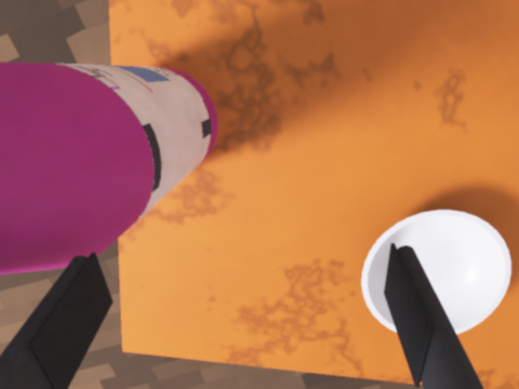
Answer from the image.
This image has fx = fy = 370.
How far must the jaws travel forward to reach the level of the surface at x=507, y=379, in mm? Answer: roughly 78 millimeters
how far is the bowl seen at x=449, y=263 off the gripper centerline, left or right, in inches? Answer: right by 4.1 inches
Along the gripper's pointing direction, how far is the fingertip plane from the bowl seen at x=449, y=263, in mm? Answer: roughly 94 millimeters
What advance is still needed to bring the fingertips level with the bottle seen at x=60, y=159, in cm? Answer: roughly 0.6 centimeters
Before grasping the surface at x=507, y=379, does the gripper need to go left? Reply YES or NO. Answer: NO
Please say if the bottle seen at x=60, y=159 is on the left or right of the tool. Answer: left
